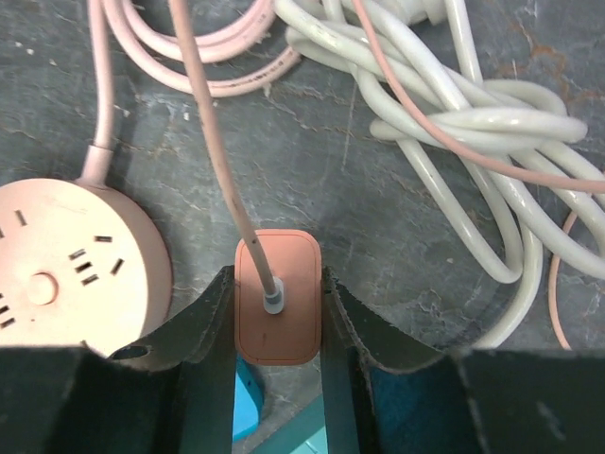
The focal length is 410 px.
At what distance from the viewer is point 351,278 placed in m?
0.201

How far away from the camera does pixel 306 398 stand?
0.204m

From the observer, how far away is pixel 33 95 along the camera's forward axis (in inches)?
8.02

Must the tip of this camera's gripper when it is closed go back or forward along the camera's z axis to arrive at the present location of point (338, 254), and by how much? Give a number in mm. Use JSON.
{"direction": "forward", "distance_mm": 51}

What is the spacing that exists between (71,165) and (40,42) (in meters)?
0.065

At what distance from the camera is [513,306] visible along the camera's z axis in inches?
7.20

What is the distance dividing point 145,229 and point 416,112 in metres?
0.130

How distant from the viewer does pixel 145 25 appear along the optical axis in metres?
0.182

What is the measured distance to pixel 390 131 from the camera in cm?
15.8

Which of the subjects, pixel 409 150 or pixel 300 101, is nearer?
pixel 409 150

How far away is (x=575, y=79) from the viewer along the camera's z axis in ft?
0.634

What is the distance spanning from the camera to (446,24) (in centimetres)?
19.3

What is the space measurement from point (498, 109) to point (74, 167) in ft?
0.635

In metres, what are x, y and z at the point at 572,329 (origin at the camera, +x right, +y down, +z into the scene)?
(0.128, 0.049, 0.198)

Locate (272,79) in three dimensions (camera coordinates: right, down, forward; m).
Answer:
(-0.014, -0.068, 0.189)

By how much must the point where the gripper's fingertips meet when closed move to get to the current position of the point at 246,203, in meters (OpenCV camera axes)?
(-0.020, -0.029, 0.052)

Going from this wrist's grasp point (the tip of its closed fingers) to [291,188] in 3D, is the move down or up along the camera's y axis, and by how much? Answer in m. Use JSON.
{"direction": "up", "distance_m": 0.036}

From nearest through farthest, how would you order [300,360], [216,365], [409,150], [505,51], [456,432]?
[456,432]
[216,365]
[300,360]
[409,150]
[505,51]

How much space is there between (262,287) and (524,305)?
0.121 meters

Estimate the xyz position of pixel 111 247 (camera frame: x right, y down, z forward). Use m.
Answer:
(-0.084, 0.009, 0.175)

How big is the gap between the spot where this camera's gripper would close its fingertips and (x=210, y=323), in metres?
0.059

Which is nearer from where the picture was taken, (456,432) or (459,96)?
(456,432)

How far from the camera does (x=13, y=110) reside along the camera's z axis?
0.204 metres

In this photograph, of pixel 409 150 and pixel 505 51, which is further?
pixel 505 51

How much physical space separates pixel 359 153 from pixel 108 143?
120 millimetres

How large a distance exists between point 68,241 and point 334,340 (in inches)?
5.30

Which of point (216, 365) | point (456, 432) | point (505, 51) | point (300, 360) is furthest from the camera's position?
point (505, 51)
